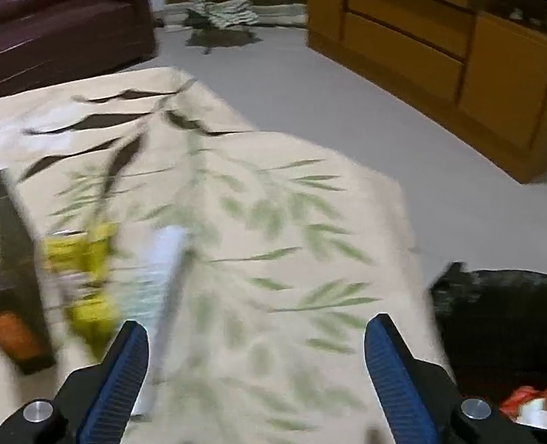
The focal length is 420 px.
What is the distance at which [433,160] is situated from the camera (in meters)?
1.327

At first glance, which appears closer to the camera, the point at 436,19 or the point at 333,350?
the point at 333,350

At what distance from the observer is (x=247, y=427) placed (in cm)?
14.5

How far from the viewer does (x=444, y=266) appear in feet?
3.233

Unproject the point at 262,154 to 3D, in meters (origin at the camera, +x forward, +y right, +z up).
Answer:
(0.275, -0.007, 0.045)

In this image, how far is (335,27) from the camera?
70.83 inches

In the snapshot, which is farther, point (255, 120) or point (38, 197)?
point (255, 120)

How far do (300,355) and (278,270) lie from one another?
0.047 meters

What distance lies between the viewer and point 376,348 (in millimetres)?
108

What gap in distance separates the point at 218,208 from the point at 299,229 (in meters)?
0.049

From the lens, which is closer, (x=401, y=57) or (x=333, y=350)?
(x=333, y=350)

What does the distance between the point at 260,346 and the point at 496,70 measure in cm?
134.0

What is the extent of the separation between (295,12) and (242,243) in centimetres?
238.4

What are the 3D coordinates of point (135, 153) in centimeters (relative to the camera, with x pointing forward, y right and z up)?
(28.4, -9.9, 4.9)

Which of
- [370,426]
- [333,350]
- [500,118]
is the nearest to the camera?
[370,426]

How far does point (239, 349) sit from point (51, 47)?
186.6 centimetres

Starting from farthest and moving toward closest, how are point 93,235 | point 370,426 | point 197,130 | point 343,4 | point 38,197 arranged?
1. point 343,4
2. point 197,130
3. point 38,197
4. point 93,235
5. point 370,426

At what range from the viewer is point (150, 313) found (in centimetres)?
17.2

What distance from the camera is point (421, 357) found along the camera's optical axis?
16.8cm

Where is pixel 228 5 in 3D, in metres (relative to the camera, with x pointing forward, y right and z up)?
(2.020, -0.231, 1.172)

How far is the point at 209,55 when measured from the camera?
79.09 inches

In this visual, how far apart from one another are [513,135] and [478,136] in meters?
0.161

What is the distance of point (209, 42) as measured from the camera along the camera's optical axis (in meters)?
2.156
